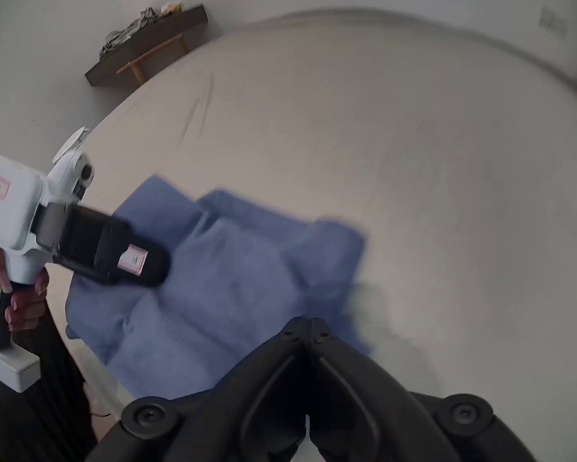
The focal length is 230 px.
### Which is the more distant of the surface at 324,137 and the surface at 368,204?
the surface at 324,137

### What's the distance from my viewpoint to the surface at 381,122?
10.3 in

### Range to the surface at 289,178?
9.5 in

### Need to know how much deeper the surface at 199,39 is than the surface at 430,327.
42.3 in

### The surface at 368,204 is how far from the surface at 289,178?
3.5 in

